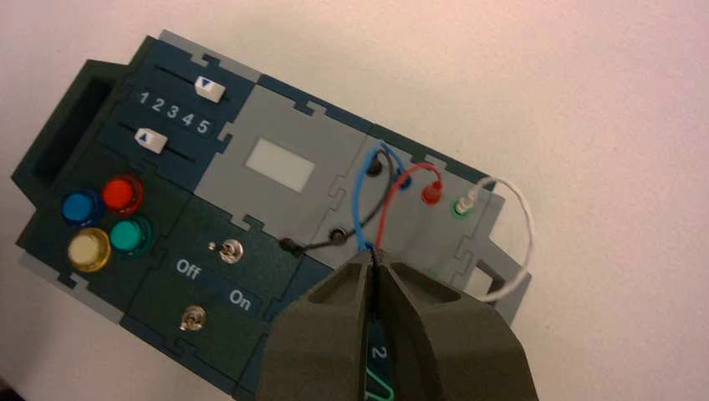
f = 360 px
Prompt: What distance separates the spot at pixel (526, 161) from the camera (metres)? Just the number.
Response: 0.333

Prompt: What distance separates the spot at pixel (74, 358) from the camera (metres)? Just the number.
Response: 0.340

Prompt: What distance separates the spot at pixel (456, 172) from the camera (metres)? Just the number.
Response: 0.251

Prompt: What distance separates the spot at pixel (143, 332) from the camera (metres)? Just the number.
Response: 0.251

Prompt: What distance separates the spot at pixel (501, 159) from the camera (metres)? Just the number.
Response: 0.336

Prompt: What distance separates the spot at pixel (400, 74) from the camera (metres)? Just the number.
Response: 0.359

